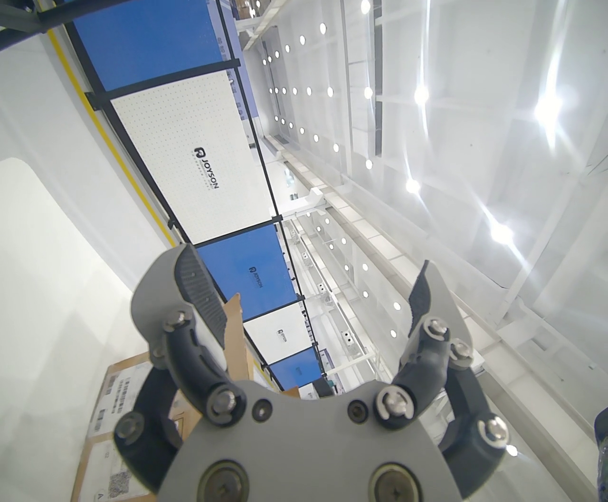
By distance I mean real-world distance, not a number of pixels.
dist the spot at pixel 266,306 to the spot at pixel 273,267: 0.71 metres
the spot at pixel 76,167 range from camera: 1.29 metres
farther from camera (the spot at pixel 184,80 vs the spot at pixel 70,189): The spot at pixel 184,80
